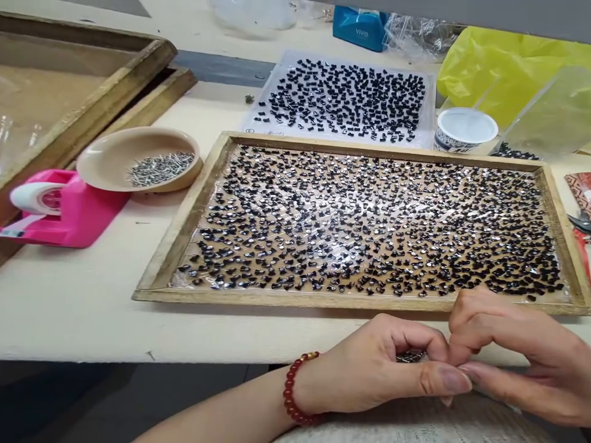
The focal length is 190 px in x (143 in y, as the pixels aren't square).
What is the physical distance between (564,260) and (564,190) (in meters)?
0.159

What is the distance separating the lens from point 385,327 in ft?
0.453

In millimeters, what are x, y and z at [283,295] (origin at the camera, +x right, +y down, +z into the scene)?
(-7, 97, 216)

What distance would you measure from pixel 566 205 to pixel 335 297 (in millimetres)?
384

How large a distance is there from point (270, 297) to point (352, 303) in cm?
8.1

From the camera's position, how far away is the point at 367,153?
0.261m

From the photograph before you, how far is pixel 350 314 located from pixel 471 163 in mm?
311

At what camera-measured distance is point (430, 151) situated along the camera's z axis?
0.232m

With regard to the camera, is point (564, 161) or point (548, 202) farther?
point (564, 161)

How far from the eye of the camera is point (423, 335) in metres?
0.124

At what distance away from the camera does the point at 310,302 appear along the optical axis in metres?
0.203

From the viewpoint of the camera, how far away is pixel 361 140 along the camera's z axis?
11.18 inches

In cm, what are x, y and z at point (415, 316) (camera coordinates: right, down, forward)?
(11.7, 13.0, 17.0)

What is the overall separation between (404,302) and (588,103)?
1.260 feet

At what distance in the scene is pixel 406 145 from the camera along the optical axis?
26.2 centimetres

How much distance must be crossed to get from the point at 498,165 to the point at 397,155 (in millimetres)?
158

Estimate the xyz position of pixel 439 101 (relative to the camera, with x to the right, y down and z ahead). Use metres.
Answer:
(0.252, -0.295, 0.283)

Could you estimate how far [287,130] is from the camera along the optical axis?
0.324 m

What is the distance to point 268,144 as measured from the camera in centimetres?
30.4
